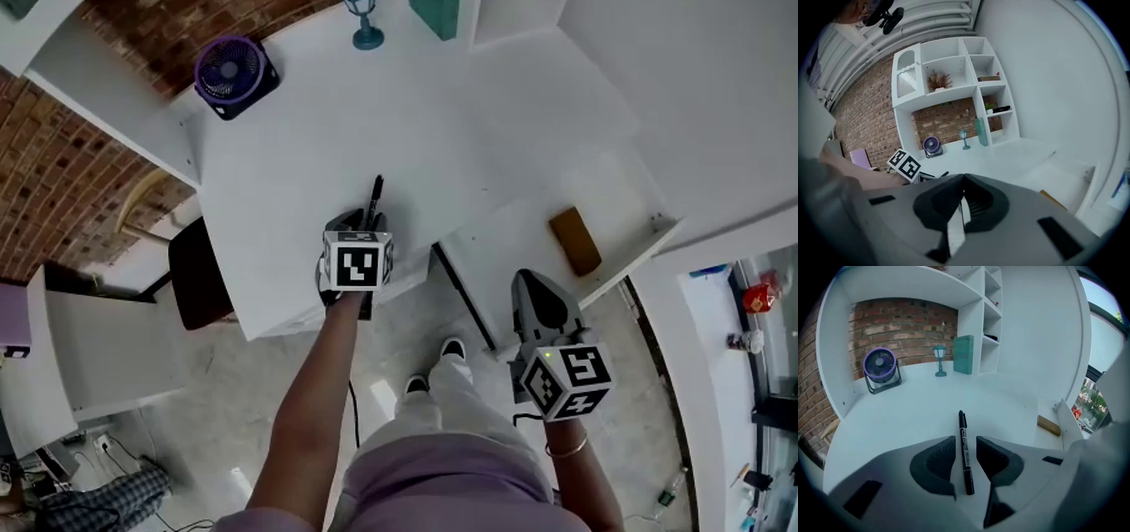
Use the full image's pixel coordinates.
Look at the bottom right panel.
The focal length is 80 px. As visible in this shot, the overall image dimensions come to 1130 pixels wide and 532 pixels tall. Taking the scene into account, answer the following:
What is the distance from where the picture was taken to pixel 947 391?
0.926 ft

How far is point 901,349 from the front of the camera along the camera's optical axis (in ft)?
1.174

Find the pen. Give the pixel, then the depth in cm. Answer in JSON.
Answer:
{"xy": [962, 422], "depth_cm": 14.5}

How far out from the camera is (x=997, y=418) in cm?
17.1

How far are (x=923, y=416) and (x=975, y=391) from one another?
192 millimetres

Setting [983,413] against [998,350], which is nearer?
[983,413]

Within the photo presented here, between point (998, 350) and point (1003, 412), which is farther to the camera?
point (998, 350)

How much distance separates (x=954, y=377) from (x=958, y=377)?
1.00 inches

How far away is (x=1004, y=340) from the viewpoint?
0.583 metres

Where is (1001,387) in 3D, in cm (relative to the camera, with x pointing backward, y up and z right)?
(-35.6, 5.5, 17.5)

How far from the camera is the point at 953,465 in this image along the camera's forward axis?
8.6 centimetres

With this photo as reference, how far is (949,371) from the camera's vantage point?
1.919ft

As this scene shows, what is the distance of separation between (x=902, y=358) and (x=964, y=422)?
1.815 ft

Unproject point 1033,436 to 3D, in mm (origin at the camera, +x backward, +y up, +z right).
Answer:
(-123, -79, 142)

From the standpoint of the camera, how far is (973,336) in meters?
0.411

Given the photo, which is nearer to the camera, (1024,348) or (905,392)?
(905,392)

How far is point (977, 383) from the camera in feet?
1.205

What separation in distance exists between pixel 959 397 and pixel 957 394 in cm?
2.3
